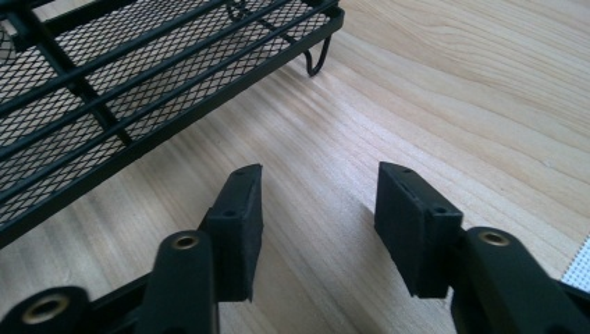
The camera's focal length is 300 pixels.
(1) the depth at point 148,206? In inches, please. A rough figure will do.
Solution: 4 inches
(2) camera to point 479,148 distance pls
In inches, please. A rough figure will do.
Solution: 5 inches
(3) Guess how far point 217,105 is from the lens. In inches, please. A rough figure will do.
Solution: 4 inches
